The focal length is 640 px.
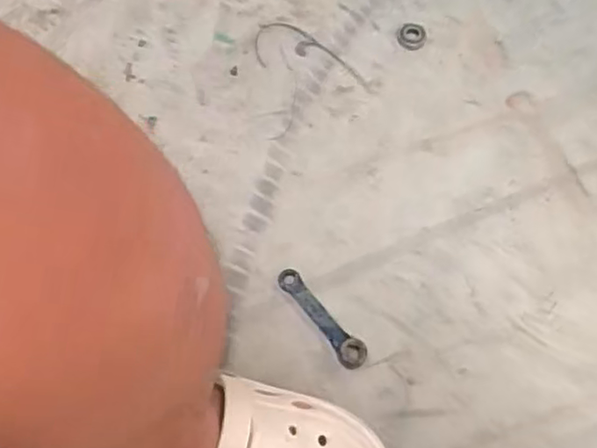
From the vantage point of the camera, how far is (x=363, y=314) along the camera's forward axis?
2.185ft

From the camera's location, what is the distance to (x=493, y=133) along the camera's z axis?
0.76 m

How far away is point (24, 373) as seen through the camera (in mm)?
157

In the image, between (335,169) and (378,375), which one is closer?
(378,375)

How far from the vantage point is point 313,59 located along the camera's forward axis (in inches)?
30.86

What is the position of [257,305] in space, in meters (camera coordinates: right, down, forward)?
(-0.043, 0.085, 0.670)

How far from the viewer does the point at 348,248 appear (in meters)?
0.69

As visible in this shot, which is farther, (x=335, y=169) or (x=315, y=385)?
(x=335, y=169)

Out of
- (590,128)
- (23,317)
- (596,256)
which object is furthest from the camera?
(590,128)

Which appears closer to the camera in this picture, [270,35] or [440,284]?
[440,284]

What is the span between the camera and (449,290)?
67.4 cm

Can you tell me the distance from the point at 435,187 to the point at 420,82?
149 mm

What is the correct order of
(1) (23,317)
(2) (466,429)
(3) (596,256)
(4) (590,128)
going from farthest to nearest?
1. (4) (590,128)
2. (3) (596,256)
3. (2) (466,429)
4. (1) (23,317)

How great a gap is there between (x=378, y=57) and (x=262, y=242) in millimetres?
281

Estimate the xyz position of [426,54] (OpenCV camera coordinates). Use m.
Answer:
(0.160, -0.213, 0.800)

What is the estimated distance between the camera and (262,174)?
2.382ft

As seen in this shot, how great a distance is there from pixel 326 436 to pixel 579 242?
350mm

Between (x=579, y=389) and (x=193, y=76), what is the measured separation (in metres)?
0.55

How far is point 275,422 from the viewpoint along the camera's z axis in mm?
558

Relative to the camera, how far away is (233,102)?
0.76 m

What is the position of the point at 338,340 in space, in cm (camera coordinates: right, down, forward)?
(4.0, 11.8, 64.5)

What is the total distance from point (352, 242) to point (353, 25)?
0.29 meters

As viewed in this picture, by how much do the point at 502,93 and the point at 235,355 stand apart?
0.45 meters
